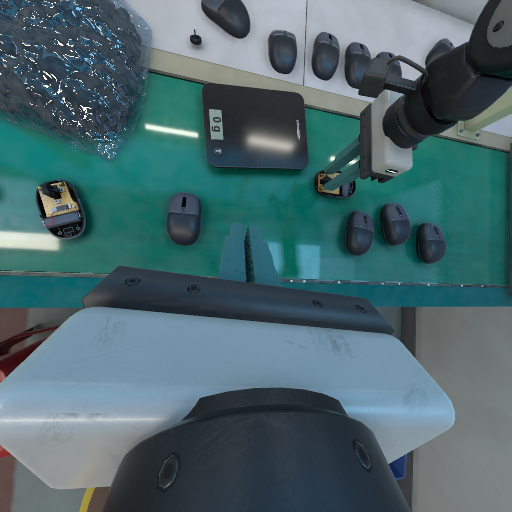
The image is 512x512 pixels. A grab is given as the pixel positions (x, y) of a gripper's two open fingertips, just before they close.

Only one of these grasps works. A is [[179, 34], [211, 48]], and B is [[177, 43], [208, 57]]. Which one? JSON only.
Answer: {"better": "A", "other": "slips"}

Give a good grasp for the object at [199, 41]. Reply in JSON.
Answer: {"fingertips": [[184, 40], [207, 42]]}

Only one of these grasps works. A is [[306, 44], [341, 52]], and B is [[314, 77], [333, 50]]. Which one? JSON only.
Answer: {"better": "A", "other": "finger_hits_object"}

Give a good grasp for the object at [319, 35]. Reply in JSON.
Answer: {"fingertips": [[305, 56], [340, 63]]}

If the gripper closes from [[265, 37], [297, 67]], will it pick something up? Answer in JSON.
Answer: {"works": true}

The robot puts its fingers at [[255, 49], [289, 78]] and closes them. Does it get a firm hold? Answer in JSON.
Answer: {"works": false, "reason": "slips"}

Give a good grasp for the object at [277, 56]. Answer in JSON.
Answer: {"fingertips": [[264, 52], [299, 55]]}

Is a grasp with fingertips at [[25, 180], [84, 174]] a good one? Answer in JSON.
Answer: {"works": false, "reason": "slips"}

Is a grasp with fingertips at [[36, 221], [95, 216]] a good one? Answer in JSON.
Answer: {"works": true}

